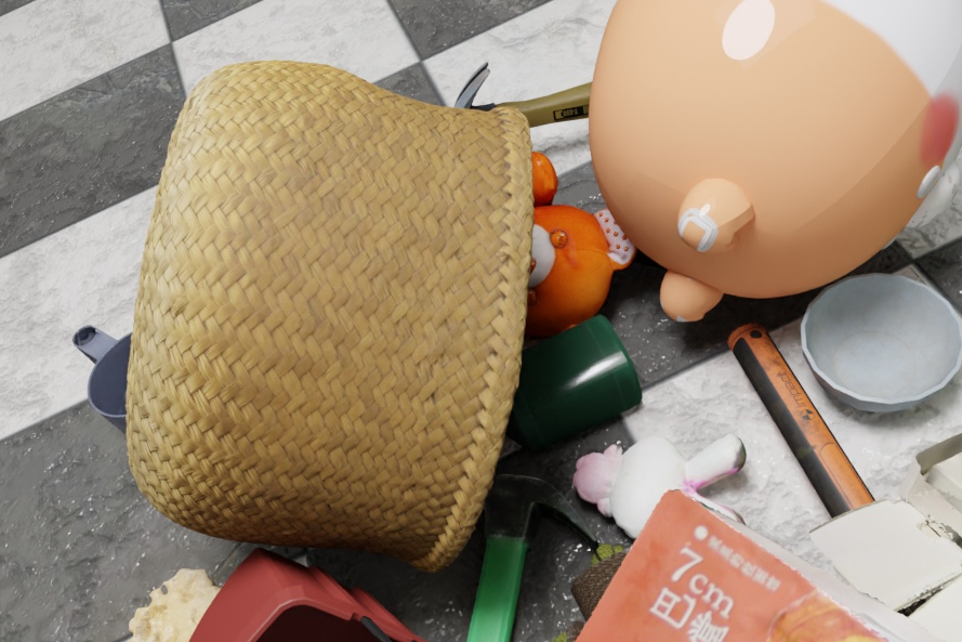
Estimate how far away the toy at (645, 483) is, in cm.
67.2
